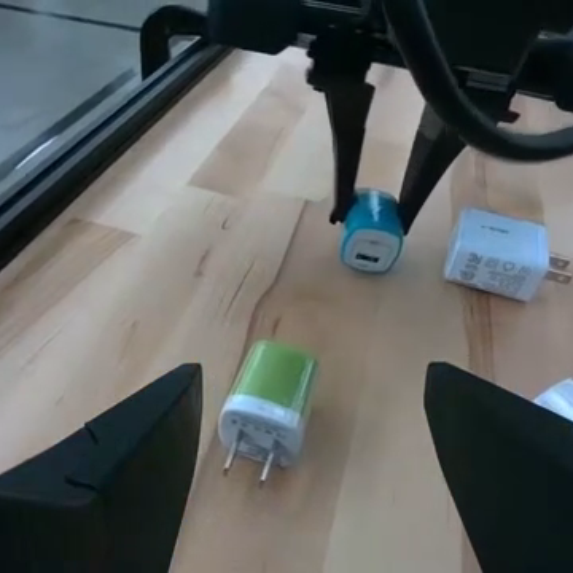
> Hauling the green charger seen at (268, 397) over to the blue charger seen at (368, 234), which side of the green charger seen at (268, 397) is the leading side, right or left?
right
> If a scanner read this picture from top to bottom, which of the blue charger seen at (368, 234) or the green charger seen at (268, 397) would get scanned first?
the blue charger
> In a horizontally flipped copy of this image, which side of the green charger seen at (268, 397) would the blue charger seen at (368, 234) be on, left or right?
left
